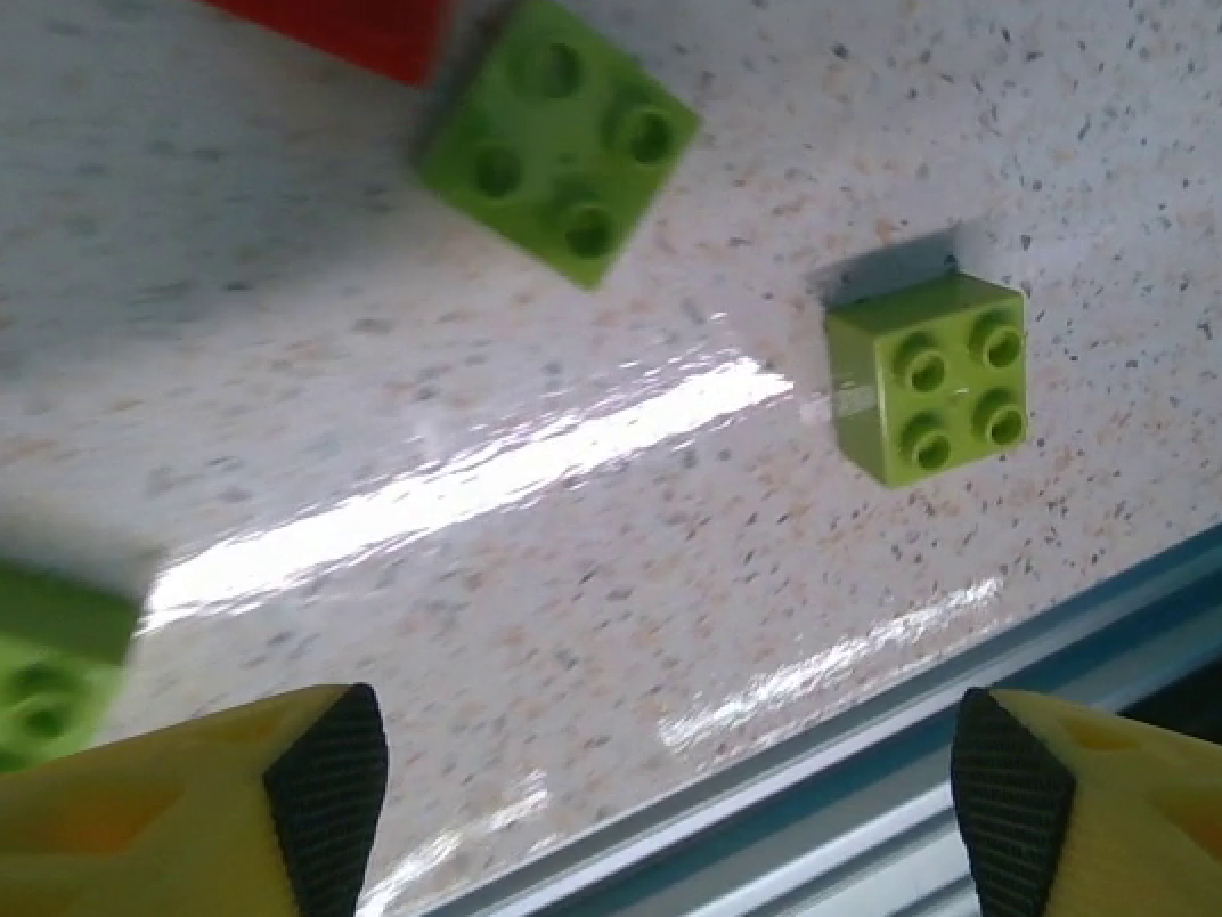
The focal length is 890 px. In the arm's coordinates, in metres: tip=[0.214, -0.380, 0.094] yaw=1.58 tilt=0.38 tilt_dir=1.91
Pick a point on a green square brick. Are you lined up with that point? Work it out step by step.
Green square brick: at (26, 646)
Spot straight below the gripper: (518, 453)
Gap right in the picture ≈ -0.078 m
Gap up in the picture ≈ -0.012 m
Picture right, in the arm's axes = (cos(yaw), sin(yaw)) = (cos(1.58), sin(1.58)) = (-0.009, 1.000)
Picture up, in the arm's axes = (-sin(yaw), cos(yaw)) = (-1.000, -0.009)
Move = gap right * picture right + gap up * picture up = -0.078 * (-0.009, 1.000) + (-0.012) * (-1.000, -0.009) = (0.013, -0.078) m
New position = tip + move = (0.214, -0.380) + (0.013, -0.078) = (0.227, -0.458) m
Distance to move = sqrt(0.013^2 + (-0.078)^2) = 0.079 m
Lined up (within 0.02 m)? 0.079 >= 0.02, so no
